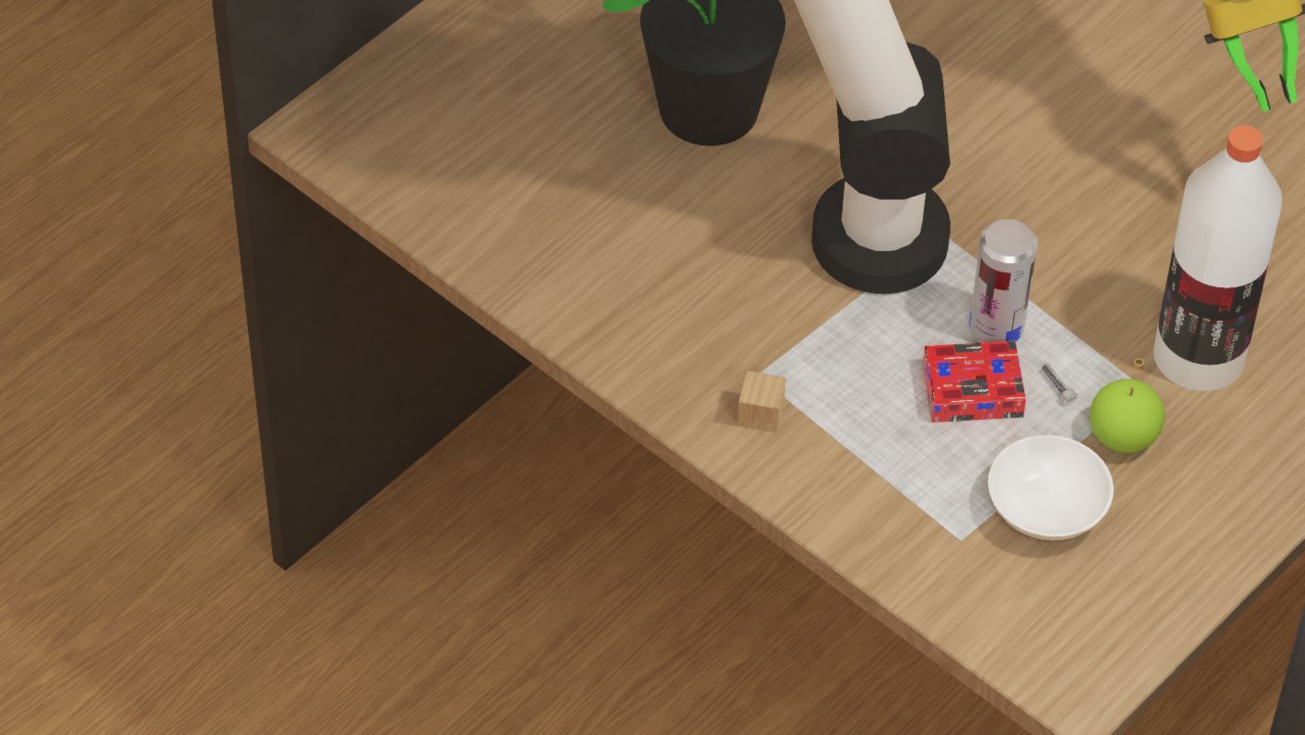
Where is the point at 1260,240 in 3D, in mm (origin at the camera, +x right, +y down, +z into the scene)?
(547, -114, 3398)

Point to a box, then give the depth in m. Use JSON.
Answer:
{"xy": [973, 381], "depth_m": 3.530}

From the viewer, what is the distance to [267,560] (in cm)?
433.6

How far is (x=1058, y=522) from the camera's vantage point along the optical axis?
3.462 metres

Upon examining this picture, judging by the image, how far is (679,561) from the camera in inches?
171.05

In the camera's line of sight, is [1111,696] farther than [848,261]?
No

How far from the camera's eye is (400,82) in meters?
3.785

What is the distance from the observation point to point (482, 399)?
14.658 feet

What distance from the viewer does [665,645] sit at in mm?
4273

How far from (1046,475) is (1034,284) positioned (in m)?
0.232

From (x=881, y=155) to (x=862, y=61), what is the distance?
11.4 centimetres

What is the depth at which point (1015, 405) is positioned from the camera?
3523mm

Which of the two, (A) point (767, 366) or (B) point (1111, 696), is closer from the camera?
(B) point (1111, 696)

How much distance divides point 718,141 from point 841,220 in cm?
17.2

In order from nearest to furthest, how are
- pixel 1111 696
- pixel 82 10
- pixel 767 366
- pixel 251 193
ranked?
1. pixel 1111 696
2. pixel 767 366
3. pixel 251 193
4. pixel 82 10

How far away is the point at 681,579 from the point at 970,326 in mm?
832

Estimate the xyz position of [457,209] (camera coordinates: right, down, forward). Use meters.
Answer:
(-0.191, -0.154, 3.685)

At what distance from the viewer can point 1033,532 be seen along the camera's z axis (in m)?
3.418

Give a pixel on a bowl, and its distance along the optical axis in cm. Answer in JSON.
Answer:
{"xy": [1050, 487], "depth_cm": 348.6}
